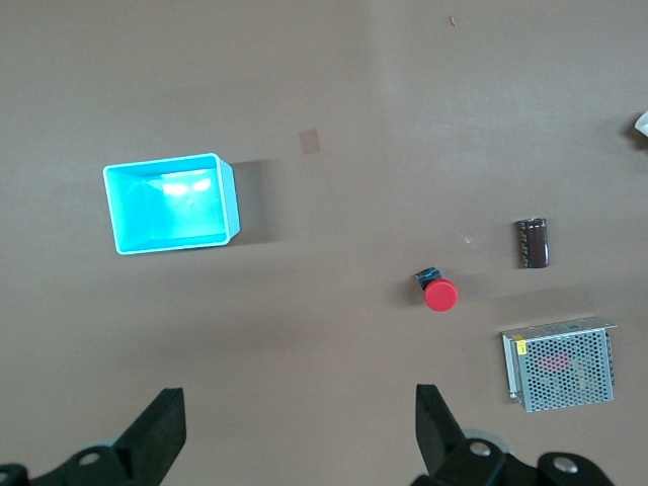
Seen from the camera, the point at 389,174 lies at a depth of fifty-one centimetres.
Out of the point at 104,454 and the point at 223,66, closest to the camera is the point at 104,454.
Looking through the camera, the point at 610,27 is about forty-seven centimetres away.
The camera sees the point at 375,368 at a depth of fifty-five centimetres.
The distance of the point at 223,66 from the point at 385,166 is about twenty-five centimetres.
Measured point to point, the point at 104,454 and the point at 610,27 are sixty-three centimetres apart.
